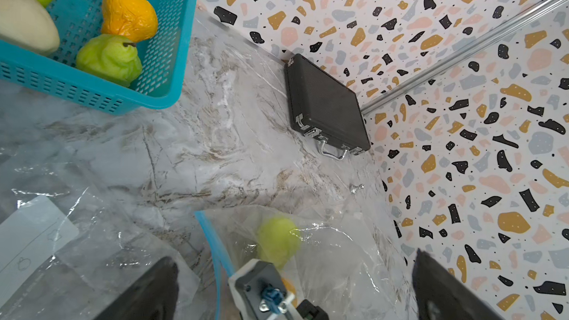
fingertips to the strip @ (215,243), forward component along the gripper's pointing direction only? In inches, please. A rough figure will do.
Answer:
About 7 in, forward only.
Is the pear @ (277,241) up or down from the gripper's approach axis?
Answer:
In the gripper frame, the vertical direction toward the pear @ (277,241) is down.
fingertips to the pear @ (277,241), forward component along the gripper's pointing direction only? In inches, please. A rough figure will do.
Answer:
About 9 in, forward only.
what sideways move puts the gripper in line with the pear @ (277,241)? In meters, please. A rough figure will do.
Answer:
Best guess: 0.03 m left.
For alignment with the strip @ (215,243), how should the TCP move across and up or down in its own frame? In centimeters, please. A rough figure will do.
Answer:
The gripper should go 11 cm left and 21 cm down.
